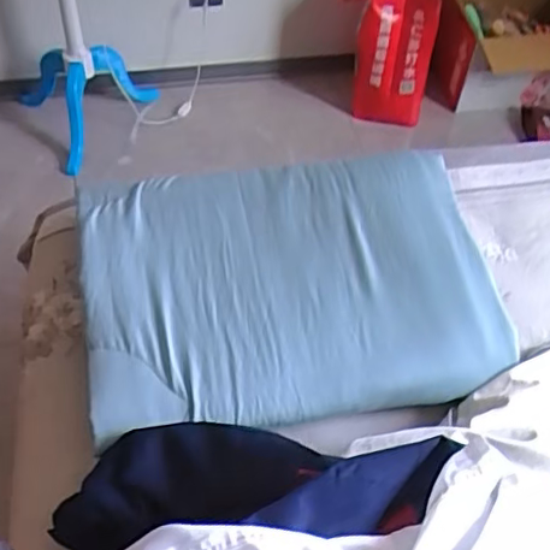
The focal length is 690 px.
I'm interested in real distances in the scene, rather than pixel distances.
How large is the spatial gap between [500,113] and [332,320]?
1.509 m

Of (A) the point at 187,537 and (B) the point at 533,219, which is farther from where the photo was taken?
(B) the point at 533,219

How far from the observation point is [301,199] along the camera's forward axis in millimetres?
973

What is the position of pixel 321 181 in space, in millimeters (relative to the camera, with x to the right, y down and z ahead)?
(67, -133, 980)

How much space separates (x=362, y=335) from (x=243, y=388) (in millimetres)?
168

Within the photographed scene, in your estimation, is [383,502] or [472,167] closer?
[383,502]

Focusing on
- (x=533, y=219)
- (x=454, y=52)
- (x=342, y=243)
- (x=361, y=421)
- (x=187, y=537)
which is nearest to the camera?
(x=187, y=537)

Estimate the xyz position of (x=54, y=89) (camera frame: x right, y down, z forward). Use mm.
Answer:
(-591, -497, 1860)

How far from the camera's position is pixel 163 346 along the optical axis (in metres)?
0.823

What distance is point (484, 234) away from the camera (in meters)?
1.094

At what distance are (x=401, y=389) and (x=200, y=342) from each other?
0.251 m

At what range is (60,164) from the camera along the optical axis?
1900mm

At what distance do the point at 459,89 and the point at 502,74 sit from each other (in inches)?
5.00

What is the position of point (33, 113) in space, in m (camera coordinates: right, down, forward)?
(-0.690, -0.459, 1.975)

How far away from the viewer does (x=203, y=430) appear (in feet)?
2.381

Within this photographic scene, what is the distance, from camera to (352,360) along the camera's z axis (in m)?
0.830

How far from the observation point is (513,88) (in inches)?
81.13

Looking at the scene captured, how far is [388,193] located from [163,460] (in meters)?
0.499

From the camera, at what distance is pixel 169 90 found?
2071mm

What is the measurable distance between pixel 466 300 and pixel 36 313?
579 mm

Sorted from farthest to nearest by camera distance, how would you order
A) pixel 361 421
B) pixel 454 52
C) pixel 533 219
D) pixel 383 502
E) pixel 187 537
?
pixel 454 52, pixel 533 219, pixel 361 421, pixel 383 502, pixel 187 537

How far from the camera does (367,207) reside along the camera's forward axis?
3.193ft

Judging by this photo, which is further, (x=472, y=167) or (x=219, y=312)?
(x=472, y=167)
